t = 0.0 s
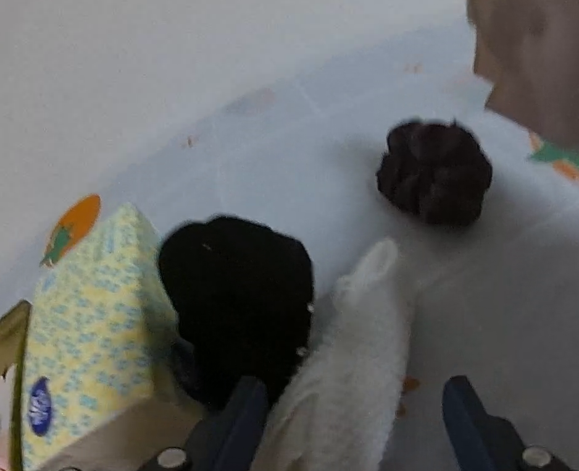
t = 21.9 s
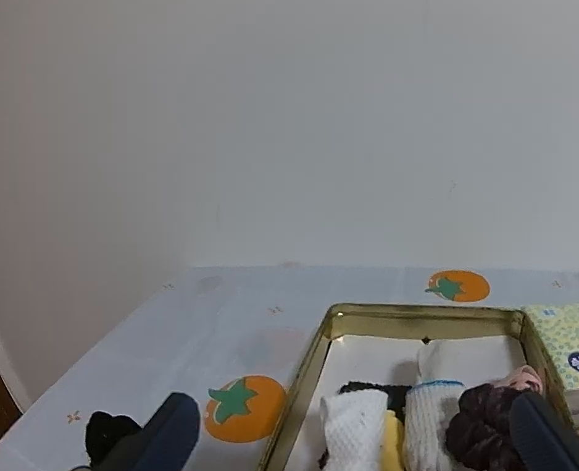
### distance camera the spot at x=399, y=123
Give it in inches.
18.5 inches.

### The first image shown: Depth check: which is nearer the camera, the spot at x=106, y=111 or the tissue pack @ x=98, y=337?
The tissue pack @ x=98, y=337.

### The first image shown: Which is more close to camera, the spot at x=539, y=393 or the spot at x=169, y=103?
The spot at x=539, y=393.

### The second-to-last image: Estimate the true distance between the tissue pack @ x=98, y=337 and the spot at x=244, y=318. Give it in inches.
2.3 inches.

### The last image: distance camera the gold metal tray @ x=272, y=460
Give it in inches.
7.9 inches.

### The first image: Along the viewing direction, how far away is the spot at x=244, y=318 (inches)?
5.2 inches.

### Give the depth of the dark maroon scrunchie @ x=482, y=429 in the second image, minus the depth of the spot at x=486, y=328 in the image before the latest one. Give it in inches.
1.4 inches.

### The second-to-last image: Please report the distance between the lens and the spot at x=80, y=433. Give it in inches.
4.3 inches.

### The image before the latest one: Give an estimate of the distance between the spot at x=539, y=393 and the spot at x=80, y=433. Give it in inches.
6.5 inches.

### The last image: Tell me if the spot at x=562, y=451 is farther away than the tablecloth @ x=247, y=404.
No.

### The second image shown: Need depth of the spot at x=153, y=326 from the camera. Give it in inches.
17.5 inches.

